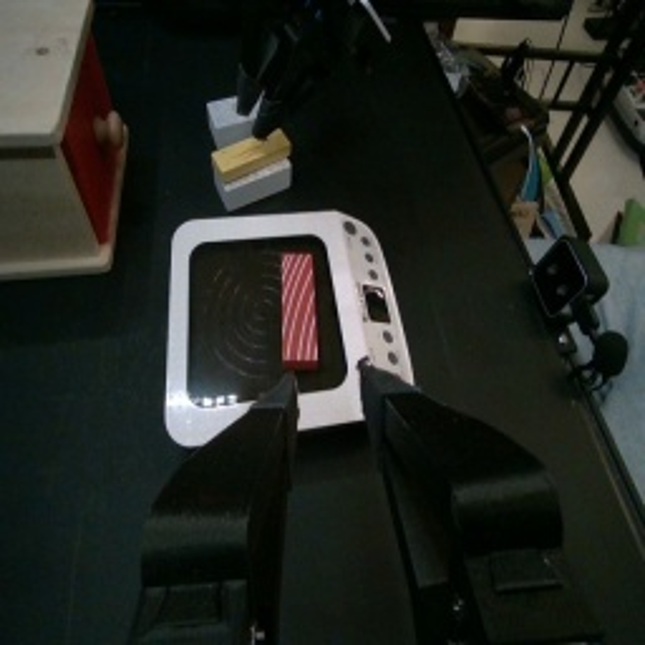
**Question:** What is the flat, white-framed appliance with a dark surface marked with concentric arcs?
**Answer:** An induction cooktop

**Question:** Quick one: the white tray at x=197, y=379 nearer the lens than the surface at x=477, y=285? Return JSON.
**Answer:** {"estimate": true}

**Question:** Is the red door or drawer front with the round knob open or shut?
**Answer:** It appears to be shut.

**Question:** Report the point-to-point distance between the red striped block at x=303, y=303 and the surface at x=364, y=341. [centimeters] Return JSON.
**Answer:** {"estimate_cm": 5.0}

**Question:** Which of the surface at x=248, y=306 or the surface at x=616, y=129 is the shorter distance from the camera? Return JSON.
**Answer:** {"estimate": "surface at x=248, y=306"}

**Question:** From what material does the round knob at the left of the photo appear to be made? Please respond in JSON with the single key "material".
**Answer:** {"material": "wood"}

